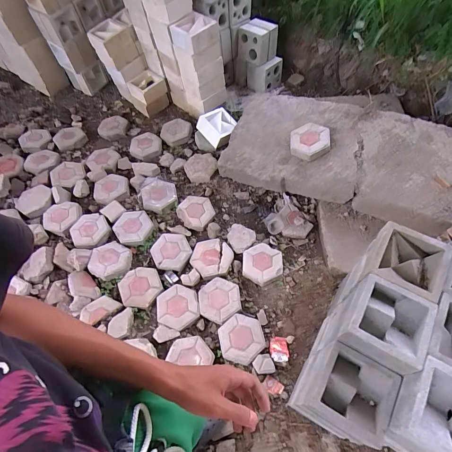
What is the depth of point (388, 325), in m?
0.826
